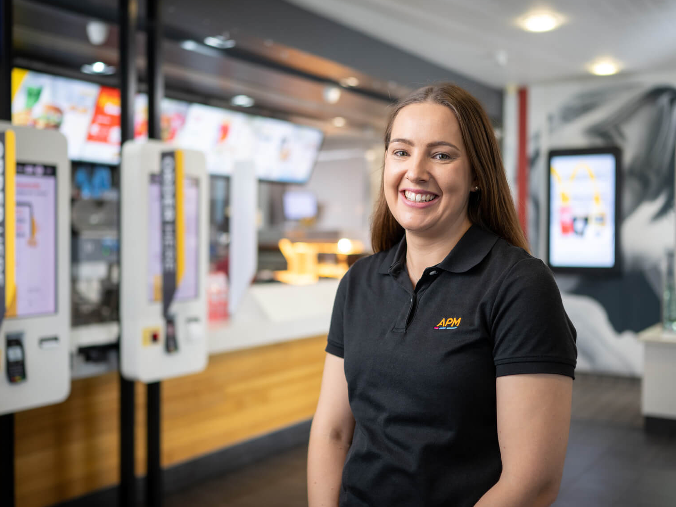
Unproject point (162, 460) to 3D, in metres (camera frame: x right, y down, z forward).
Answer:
(-0.94, 1.11, 3.63)

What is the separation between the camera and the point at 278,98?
6007mm

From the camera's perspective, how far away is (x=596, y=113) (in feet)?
23.1

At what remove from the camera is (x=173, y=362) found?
11.0 ft

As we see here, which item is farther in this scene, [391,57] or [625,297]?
[625,297]

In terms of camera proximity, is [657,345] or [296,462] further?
[657,345]

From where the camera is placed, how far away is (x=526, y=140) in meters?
7.53

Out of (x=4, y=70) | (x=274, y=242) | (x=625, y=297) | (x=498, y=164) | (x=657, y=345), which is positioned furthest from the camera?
(x=274, y=242)

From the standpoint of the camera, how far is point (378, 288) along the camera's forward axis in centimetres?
142

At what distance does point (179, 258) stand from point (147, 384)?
0.64 meters

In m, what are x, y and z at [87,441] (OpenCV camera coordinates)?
(-1.25, 0.93, 3.38)

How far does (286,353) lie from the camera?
462 centimetres

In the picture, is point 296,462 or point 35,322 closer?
point 35,322

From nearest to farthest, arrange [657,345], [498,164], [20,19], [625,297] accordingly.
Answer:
[498,164], [20,19], [657,345], [625,297]

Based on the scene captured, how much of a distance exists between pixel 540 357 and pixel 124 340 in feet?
8.20

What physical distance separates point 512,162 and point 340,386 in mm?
6526

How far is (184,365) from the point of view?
11.2 ft

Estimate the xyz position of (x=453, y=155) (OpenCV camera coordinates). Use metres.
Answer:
(0.22, -0.18, 1.28)

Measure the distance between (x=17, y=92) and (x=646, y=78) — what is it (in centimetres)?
567

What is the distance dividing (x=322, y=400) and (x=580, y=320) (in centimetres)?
621

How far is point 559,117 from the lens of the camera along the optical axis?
7292 millimetres

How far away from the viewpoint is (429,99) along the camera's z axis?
1.31 m

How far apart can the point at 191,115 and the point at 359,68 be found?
4.58 ft
